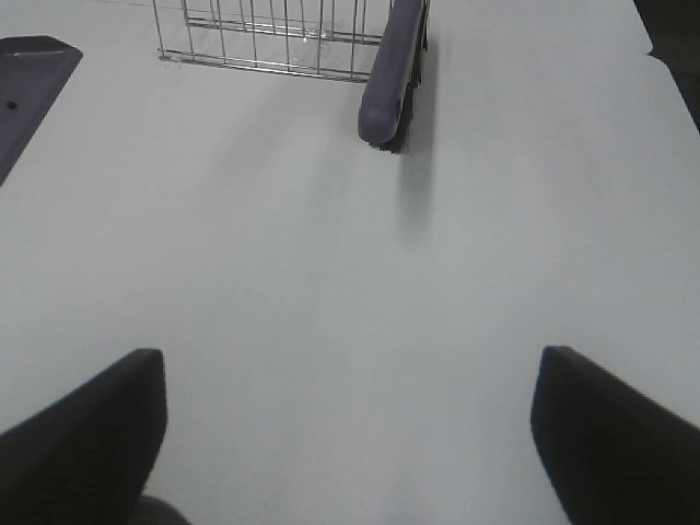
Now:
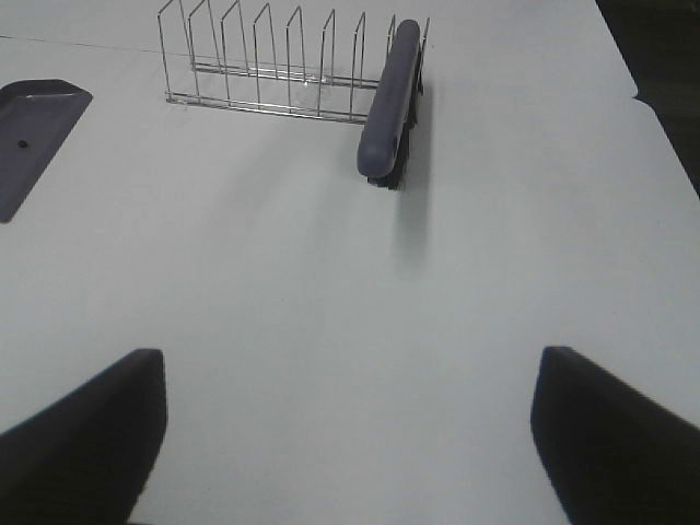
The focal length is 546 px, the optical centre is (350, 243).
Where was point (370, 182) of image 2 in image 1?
[371, 146]
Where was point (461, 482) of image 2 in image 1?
[461, 455]
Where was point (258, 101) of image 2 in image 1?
[255, 58]
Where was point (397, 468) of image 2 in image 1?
[397, 441]
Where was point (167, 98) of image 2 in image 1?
[160, 56]
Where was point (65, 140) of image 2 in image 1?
[54, 101]
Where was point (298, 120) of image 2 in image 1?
[296, 79]
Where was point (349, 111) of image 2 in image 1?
[350, 68]
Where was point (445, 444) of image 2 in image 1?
[446, 416]
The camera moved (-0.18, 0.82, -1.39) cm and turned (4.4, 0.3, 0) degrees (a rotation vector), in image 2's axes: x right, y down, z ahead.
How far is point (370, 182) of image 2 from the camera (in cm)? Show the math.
Match in image 1: (371, 146)
Lens distortion: small
Without the rotation = (371, 146) rotated by (-4.4, -0.3, 0) degrees = (368, 189)
Parallax in y = 189 − 182 = 7 px, too small to triangulate
Depth ≈ 56.6 cm
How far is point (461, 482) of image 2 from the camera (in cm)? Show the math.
Match in image 1: (461, 455)
Lens distortion: small
Without the rotation = (461, 455) rotated by (-4.4, -0.3, 0) degrees = (462, 505)
Parallax in y = 505 − 482 = 23 px
Pixels from centre = 505 − 243 = 262 px
Depth = (focal length × move down − pixels from centre × move ahead) / parallax = (546 × 0.82 − 262 × (-1.39)) / 23 = (447.72 − (-364.18)) / 23 = 811.9 / 23 = 35.3 cm
